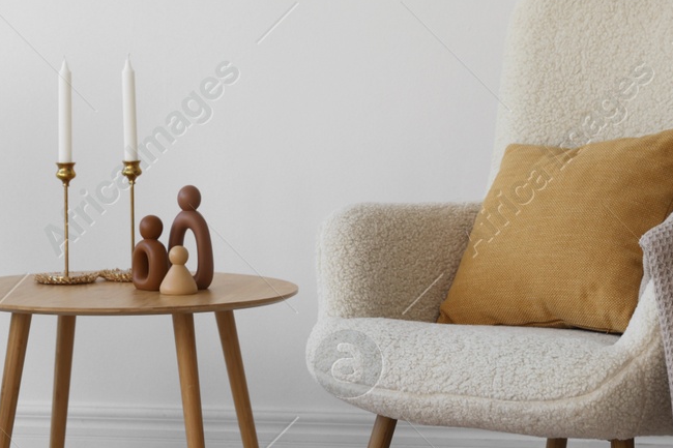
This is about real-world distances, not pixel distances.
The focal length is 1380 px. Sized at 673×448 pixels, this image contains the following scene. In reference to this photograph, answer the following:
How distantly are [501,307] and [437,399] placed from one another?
1.06 ft

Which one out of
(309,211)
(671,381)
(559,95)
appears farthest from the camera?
(309,211)

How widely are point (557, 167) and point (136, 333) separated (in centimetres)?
102

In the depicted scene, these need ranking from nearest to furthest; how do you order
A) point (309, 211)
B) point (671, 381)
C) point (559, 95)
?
1. point (671, 381)
2. point (559, 95)
3. point (309, 211)

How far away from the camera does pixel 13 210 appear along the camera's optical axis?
2790 mm

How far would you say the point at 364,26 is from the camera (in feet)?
8.91

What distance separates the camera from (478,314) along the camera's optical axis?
83.7 inches

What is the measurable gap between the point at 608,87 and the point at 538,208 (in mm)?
300

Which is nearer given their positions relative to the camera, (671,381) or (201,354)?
(671,381)

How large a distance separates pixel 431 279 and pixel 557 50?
466mm

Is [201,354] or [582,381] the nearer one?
[582,381]

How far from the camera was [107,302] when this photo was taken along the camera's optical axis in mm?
2070

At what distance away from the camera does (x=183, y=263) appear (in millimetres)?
2194

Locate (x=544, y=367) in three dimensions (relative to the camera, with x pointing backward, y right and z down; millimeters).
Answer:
(-1765, 252, 176)

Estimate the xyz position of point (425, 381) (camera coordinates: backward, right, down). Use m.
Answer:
(-1.83, 0.11, 0.20)

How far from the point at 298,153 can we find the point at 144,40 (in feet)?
1.27

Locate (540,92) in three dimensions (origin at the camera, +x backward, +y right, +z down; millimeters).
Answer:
(-2352, 335, -219)

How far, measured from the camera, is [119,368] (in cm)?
281

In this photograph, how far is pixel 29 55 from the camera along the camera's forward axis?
2774mm

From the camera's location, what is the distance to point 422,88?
107 inches

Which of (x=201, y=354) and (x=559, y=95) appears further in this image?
(x=201, y=354)

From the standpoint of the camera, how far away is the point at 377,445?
1.98 metres

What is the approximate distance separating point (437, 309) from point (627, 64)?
20.3 inches
